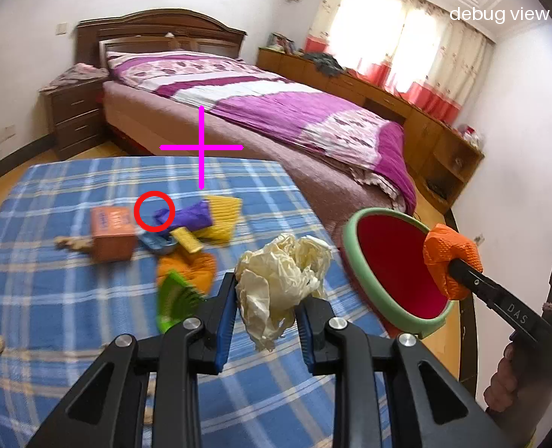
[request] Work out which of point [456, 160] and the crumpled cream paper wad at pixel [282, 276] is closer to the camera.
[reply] It looks like the crumpled cream paper wad at pixel [282, 276] is nearer.
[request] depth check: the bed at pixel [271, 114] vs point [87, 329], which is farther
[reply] The bed at pixel [271, 114] is the farther one.
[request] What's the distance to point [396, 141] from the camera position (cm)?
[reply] It's 125.6 centimeters away.
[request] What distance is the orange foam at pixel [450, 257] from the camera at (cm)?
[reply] Estimated at 17.6 centimeters.
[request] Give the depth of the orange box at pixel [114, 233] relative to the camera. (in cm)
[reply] I'd say 19.3 centimeters.
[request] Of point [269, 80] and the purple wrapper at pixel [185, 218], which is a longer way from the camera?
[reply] I think point [269, 80].
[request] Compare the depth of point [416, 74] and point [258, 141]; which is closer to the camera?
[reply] Looks like point [258, 141].
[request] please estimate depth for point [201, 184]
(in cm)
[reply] About 37.0 centimeters from the camera.
